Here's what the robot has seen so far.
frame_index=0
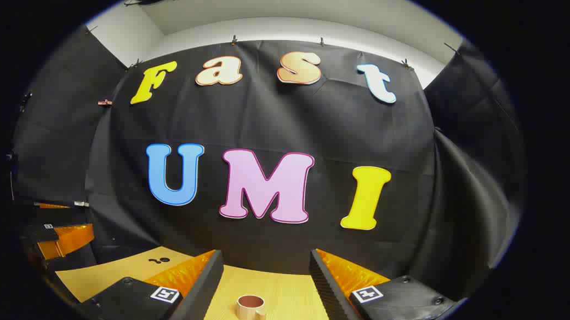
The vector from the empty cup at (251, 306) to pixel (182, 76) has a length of 1128 mm.
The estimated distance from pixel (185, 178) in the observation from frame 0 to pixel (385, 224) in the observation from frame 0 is 863 mm.
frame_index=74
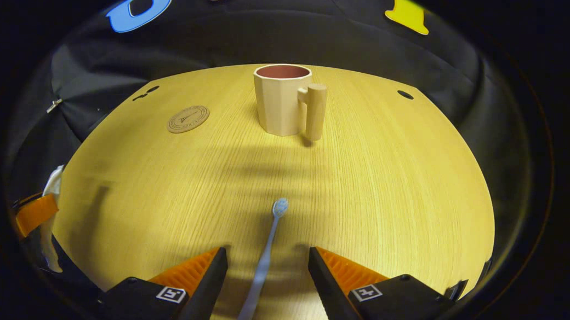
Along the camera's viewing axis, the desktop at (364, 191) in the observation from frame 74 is 184 mm out.
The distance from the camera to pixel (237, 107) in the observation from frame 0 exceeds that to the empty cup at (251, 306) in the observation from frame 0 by 388 mm.
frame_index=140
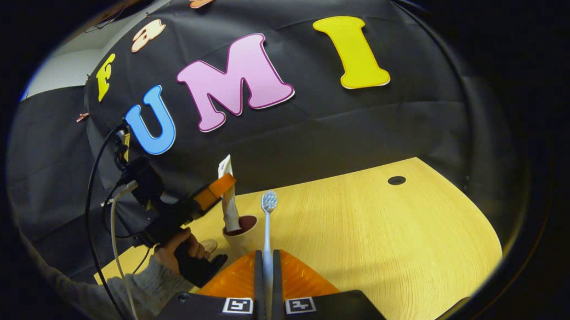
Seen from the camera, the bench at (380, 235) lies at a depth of 245 mm.
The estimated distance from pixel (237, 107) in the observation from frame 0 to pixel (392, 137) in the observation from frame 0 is 676 mm.
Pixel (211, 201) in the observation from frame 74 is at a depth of 175 mm.
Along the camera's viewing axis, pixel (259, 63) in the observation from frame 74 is 517 mm out.
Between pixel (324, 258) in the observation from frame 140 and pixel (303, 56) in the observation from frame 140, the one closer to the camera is pixel (324, 258) in the observation from frame 140.
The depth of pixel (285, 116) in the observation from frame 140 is 519 mm.
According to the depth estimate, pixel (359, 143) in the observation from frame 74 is 238 mm from the camera.
